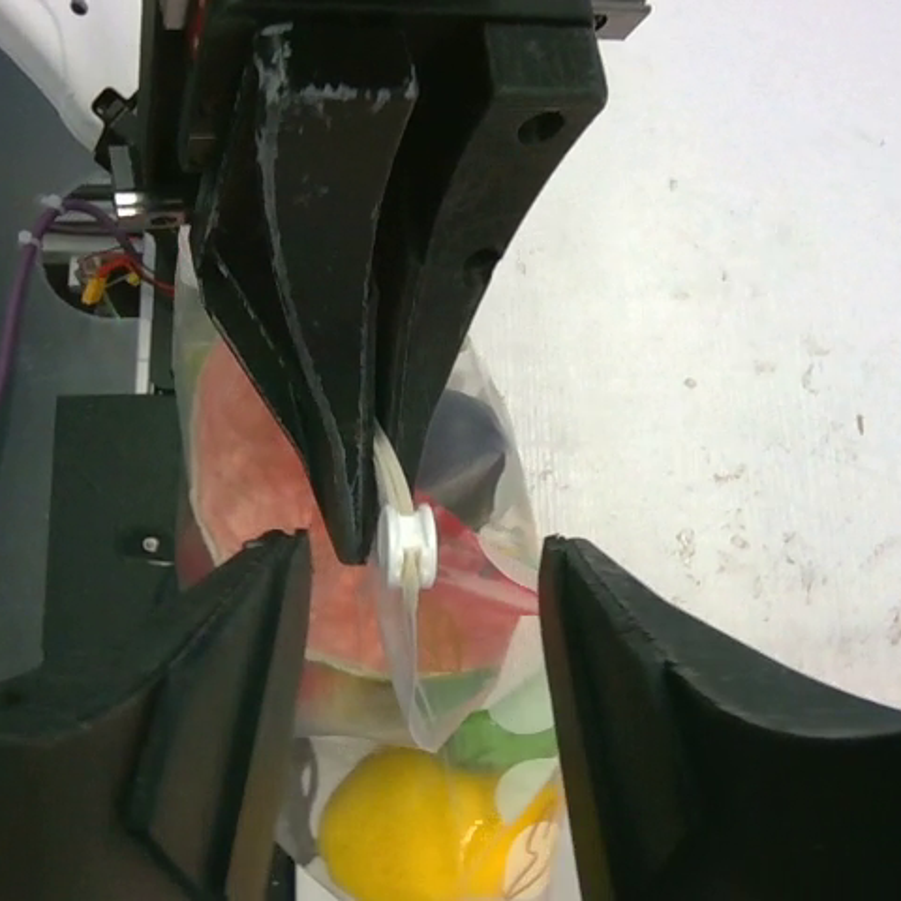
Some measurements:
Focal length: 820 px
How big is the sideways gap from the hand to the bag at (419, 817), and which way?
Left by 0.3 cm.
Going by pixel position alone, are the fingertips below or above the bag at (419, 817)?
Above.
